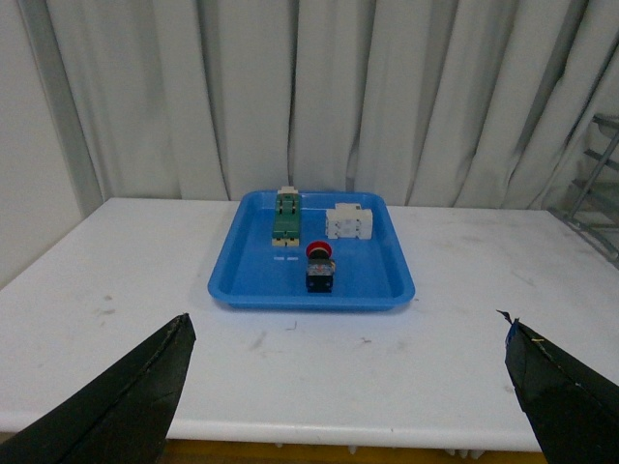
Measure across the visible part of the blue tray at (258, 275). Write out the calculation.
Real size: about 25.7 cm
Opposite edges: (222, 248), (401, 253)
Apparent size = sqrt((401 - 222)^2 + (253 - 248)^2) = 179 px
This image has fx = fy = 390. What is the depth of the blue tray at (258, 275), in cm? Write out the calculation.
Depth = focal length * real size / apparent size = 390 * 25.7 / 179 = 56.0 cm
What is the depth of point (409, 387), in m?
0.398
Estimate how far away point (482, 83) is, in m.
0.627
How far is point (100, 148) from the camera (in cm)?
69.8
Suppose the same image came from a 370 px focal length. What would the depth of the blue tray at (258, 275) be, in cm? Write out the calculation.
Depth = focal length * real size / apparent size = 370 * 25.7 / 179 = 53.1 cm
